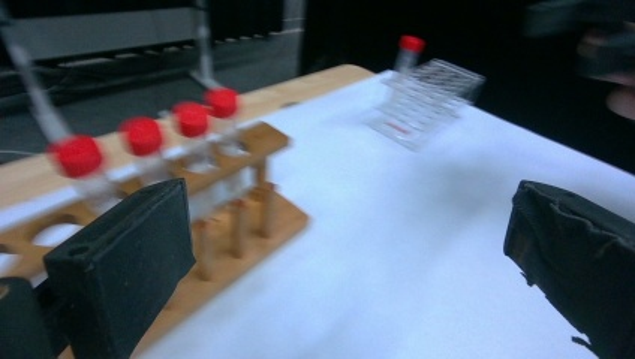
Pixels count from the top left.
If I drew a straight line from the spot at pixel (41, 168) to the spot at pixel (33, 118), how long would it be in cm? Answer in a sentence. Taking depth into account, the spot at pixel (41, 168) and the spot at pixel (33, 118) are 139.7 cm apart.
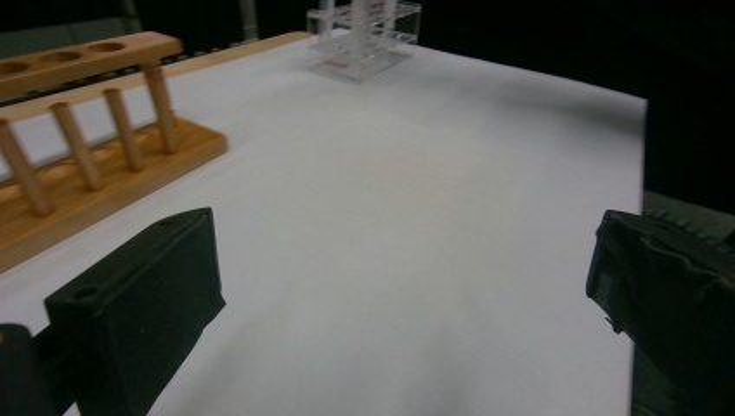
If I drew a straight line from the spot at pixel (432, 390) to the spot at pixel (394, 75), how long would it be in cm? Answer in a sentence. Taking depth into account, the spot at pixel (432, 390) and the spot at pixel (394, 75) are 42.8 cm apart.
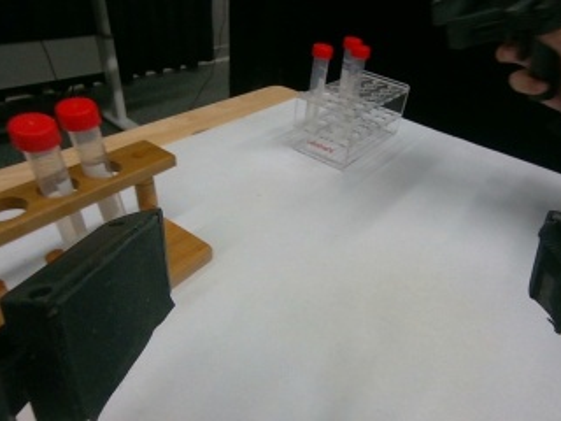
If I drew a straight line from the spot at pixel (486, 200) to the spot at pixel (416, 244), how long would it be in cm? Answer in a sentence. Taking depth into account, the spot at pixel (486, 200) and the spot at pixel (416, 244) are 13.9 cm apart.
